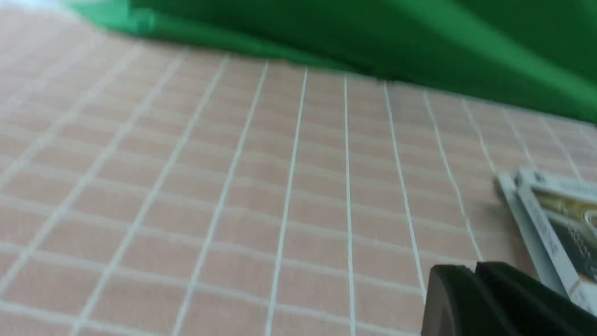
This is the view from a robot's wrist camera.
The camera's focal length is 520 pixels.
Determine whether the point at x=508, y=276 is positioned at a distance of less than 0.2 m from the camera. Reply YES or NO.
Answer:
YES.
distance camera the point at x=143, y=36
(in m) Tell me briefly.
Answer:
The estimated depth of the point at x=143, y=36 from the camera is 0.645 m.
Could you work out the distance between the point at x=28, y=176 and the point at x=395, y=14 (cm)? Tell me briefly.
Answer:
A string stretched from the point at x=28, y=176 to the point at x=395, y=14 would measure 42.1 cm.
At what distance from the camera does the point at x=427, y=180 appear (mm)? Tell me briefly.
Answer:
The range from the camera to the point at x=427, y=180 is 481 mm.
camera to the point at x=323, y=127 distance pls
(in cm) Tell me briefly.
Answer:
In this image, the depth of the point at x=323, y=127 is roughly 53.0 cm.
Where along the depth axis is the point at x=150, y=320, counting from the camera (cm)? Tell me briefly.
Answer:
The point at x=150, y=320 sits 29.9 cm from the camera.
